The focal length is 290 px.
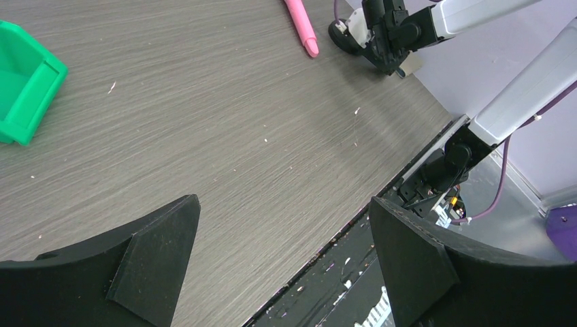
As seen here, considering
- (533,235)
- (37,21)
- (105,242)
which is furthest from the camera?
(533,235)

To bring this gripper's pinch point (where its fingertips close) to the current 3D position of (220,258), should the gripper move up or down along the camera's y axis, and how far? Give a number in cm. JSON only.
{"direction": "down", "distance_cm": 10.3}

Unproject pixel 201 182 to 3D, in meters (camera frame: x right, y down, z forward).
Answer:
(-0.123, 0.026, 0.413)

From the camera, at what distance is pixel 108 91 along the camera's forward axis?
1.381 ft

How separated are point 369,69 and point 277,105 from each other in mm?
302

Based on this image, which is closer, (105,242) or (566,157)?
(105,242)

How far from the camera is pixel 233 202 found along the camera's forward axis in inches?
16.49

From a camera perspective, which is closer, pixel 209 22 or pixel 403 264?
pixel 403 264

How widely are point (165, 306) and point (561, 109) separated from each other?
858 mm

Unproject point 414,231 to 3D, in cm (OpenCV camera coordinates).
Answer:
(4.2, 2.2, 9.7)

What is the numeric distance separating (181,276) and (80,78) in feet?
1.365

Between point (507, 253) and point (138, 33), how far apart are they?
1.875ft

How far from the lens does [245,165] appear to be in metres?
0.454

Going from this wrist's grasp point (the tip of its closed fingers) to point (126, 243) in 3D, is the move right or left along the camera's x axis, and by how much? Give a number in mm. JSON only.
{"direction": "left", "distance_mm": 44}

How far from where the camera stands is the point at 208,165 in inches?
16.92

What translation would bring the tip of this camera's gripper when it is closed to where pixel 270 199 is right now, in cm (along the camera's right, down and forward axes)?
(-2.4, 3.5, 29.4)

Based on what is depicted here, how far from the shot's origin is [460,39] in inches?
28.13

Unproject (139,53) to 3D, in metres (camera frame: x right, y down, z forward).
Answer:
(-0.242, -0.179, 0.472)

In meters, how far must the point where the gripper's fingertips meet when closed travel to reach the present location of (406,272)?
0.067

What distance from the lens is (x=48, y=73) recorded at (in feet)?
1.178

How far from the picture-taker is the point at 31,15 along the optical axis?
429 millimetres

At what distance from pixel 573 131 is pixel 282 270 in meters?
0.721

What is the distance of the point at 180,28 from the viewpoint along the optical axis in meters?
0.531

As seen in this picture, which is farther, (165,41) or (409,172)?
(409,172)

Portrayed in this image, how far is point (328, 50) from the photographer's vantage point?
681 millimetres

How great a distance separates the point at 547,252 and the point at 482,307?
0.815 m

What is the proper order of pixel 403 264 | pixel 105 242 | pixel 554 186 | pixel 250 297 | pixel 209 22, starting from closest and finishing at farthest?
pixel 105 242 < pixel 403 264 < pixel 250 297 < pixel 209 22 < pixel 554 186
